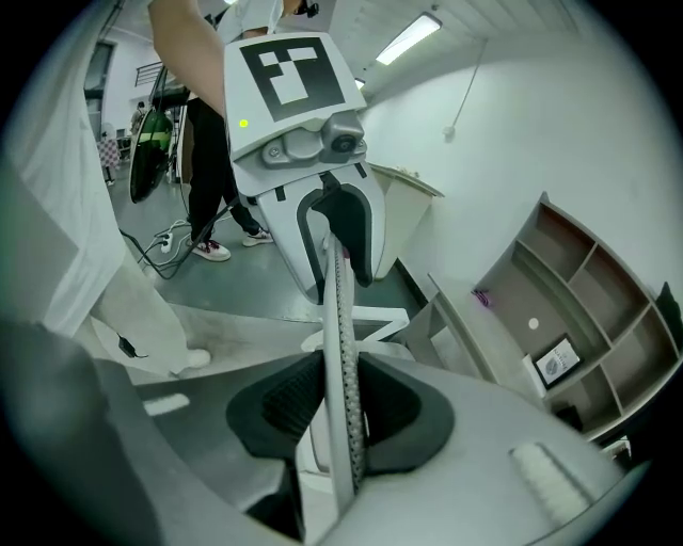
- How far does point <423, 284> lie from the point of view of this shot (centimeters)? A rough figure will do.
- About 118 centimeters.
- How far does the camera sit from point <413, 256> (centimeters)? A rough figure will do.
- About 132 centimeters.
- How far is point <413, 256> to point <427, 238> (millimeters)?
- About 199 millimeters.
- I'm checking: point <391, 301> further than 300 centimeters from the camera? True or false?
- False.
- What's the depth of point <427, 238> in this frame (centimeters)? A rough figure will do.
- About 119 centimeters.
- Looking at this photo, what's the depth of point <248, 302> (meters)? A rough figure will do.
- About 0.75 meters.
